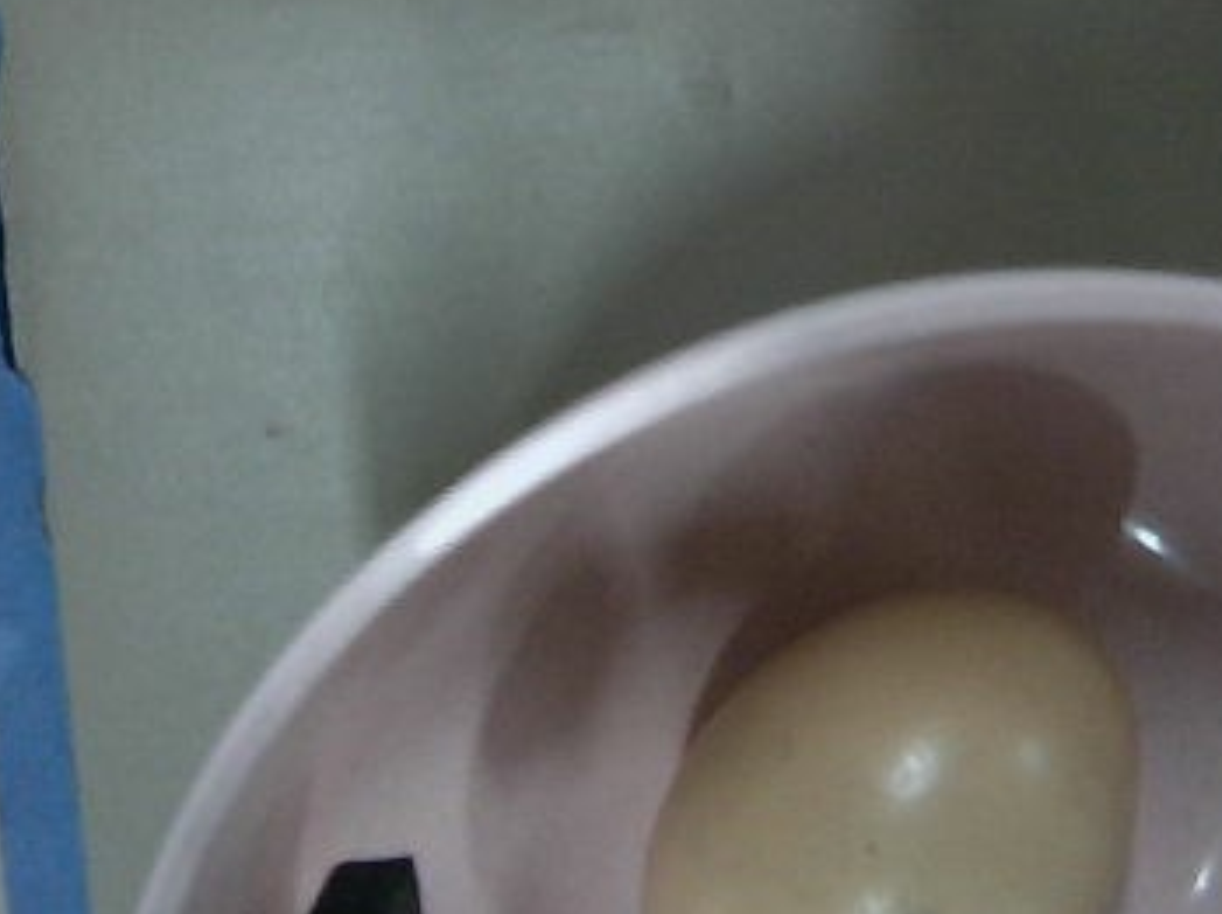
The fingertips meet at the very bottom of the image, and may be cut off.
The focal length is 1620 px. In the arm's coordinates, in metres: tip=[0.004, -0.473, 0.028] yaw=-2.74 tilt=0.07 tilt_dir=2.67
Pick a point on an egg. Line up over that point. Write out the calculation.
Egg: at (898, 817)
Spot straight below the gripper: (904, 890)
Error right in the picture ~ 0.000 m
Error up in the picture ~ 0.007 m
Picture right, in the arm's axes = (cos(yaw), sin(yaw)) = (cos(-2.74), sin(-2.74)) = (-0.920, -0.391)
Picture up, in the arm's axes = (-sin(yaw), cos(yaw)) = (0.391, -0.920)
Move = error right * picture right + error up * picture up = 0.000 * (-0.920, -0.391) + 0.007 * (0.391, -0.920) = (0.003, -0.006) m
Target = tip + move = (0.004, -0.473) + (0.003, -0.006) = (0.007, -0.479) m
Length of the move = sqrt(0.003**2 + (-0.006)**2) = 0.007 m
Lined up already (within 0.02 m)? 0.007 < 0.02, so yes
